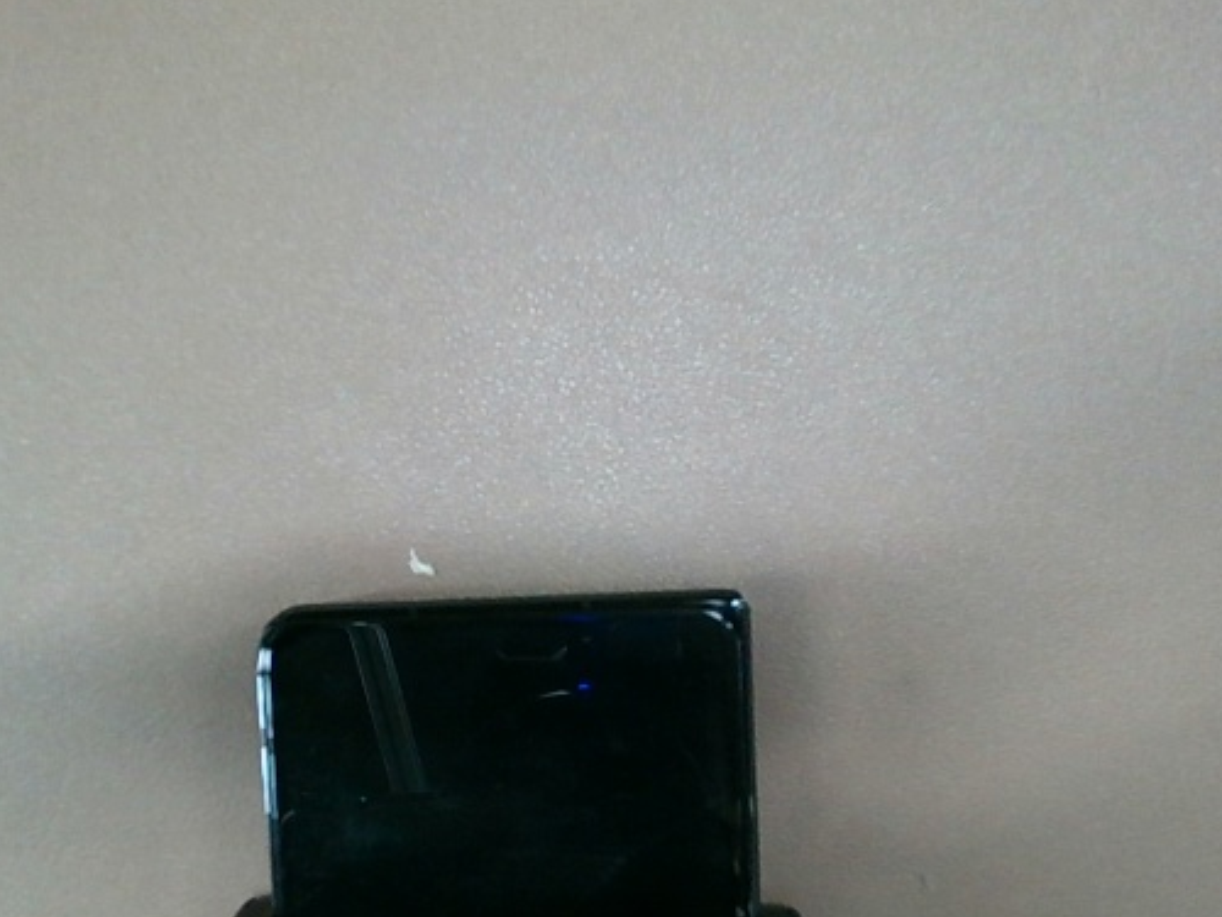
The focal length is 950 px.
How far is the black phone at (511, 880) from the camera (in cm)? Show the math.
Real span ~ 6.9 cm
Edge pixels: (274, 889), (755, 872)
Span in the image = sqrt((755 - 274)**2 + (889 - 872)**2) = 481 px
Distance from the camera = focal length * real span / span in the image = 950 * 6.9 / 481 = 13.6 cm
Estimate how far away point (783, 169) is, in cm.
14.1
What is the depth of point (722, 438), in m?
0.144
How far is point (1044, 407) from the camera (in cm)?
14.3
